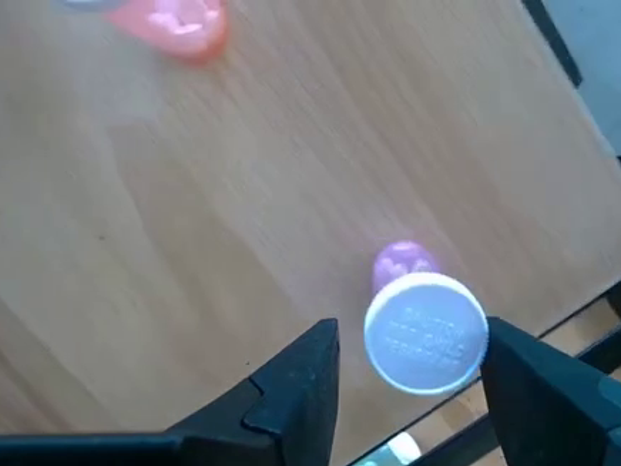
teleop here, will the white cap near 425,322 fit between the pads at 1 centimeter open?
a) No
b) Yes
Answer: a)
